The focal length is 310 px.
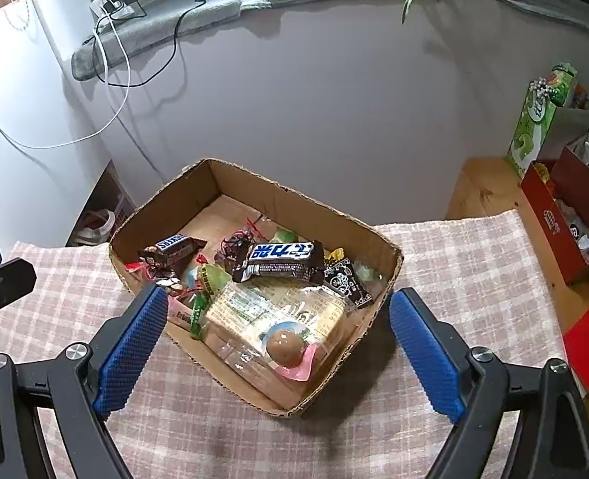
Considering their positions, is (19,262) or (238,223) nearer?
(19,262)

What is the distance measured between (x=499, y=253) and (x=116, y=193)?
939 mm

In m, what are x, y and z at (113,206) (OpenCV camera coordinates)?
(-0.540, -0.088, 0.805)

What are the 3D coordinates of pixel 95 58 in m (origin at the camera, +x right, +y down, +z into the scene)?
(-0.433, -0.383, 0.476)

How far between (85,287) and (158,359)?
15.6 cm

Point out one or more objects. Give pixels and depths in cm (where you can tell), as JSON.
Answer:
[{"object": "green carton", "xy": [539, 120]}, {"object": "checked cloth", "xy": [475, 270], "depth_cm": 28.8}, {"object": "open cardboard box", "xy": [305, 202], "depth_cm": 29.8}]

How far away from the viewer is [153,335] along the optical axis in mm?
98

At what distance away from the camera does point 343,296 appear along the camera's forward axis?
27.6 centimetres

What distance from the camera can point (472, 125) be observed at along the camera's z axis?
633mm

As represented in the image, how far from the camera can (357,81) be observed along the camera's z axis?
1.855 feet

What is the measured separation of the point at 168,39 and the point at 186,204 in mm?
385

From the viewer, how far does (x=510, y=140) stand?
0.66 metres

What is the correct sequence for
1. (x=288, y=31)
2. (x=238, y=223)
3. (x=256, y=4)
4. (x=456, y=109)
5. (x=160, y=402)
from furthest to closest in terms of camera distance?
1. (x=456, y=109)
2. (x=288, y=31)
3. (x=256, y=4)
4. (x=238, y=223)
5. (x=160, y=402)

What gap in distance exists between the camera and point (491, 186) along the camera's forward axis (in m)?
0.66

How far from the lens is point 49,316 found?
1.021ft

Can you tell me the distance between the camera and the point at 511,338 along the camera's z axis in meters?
0.24

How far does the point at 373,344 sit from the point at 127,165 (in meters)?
0.79

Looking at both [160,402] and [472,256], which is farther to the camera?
[472,256]
